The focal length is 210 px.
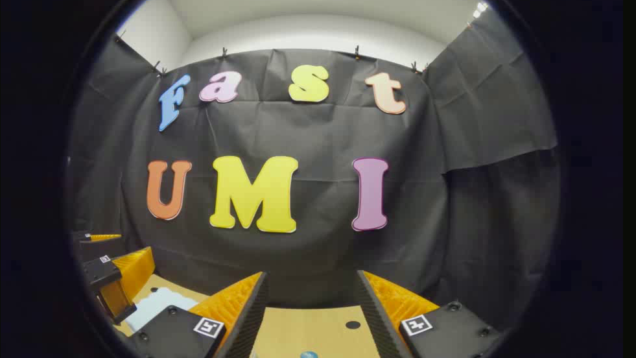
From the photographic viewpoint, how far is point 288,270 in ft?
2.370

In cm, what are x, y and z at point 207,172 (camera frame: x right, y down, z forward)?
(-45.7, -4.3, 80.1)

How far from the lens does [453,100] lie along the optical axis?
33.99 inches

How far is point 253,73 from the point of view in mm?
913

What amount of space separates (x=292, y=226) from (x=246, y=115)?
56.0 centimetres

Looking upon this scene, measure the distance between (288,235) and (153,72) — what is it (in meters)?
1.205

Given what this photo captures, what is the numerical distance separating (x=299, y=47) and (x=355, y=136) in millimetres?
720

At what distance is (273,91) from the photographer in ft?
2.909

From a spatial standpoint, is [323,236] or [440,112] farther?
[440,112]

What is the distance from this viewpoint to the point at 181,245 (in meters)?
0.722

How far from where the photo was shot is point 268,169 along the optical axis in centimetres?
79.8

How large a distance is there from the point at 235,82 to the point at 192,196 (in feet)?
2.127

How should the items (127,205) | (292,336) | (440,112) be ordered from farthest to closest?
(440,112) → (127,205) → (292,336)

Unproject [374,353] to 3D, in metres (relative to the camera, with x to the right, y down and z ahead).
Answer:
(0.174, 0.551, 0.389)

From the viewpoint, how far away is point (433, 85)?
0.991m

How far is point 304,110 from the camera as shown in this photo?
2.905 feet

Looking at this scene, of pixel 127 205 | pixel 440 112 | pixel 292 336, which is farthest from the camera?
pixel 440 112

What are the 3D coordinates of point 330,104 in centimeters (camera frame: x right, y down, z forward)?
(5.8, -38.5, 91.0)

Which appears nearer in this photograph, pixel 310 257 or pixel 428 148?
pixel 310 257

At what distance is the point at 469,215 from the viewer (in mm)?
764

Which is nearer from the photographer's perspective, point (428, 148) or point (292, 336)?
point (292, 336)

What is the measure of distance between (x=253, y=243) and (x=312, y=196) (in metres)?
0.301

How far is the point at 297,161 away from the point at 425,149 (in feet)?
1.981
